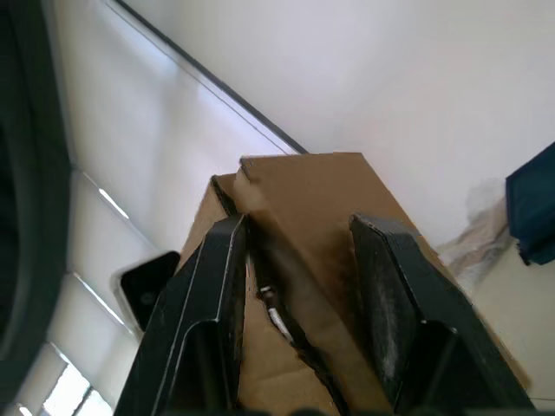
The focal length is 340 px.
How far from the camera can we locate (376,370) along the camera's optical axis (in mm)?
74

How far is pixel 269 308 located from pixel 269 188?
0.115 feet

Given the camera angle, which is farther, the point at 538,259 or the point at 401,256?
the point at 538,259

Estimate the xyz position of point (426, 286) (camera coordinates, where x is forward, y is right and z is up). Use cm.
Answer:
(6.3, 2.8, -1.5)

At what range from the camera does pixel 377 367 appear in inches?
2.89

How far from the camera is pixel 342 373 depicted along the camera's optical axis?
0.085m

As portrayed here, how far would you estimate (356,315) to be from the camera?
86 mm

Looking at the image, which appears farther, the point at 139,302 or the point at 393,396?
the point at 139,302

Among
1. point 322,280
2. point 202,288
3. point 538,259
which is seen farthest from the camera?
point 538,259

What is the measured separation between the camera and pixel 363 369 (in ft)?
0.258

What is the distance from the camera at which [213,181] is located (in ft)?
0.359

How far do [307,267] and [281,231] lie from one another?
0.47 inches

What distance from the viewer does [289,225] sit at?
95 millimetres

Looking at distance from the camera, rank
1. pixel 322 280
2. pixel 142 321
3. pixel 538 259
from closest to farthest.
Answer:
pixel 322 280
pixel 142 321
pixel 538 259

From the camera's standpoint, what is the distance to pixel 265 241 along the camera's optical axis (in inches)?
3.86

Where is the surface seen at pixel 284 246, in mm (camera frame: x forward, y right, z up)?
(93, 2, -11)

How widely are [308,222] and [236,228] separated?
0.089ft

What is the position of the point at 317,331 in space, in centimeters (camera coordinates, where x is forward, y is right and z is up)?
(9.0, 1.1, -3.3)

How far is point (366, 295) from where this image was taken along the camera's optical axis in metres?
0.078

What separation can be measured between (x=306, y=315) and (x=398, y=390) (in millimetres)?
31

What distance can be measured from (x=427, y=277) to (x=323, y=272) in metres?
0.030

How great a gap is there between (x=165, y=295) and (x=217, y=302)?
0.012 m

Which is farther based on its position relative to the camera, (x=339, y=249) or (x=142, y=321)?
(x=142, y=321)
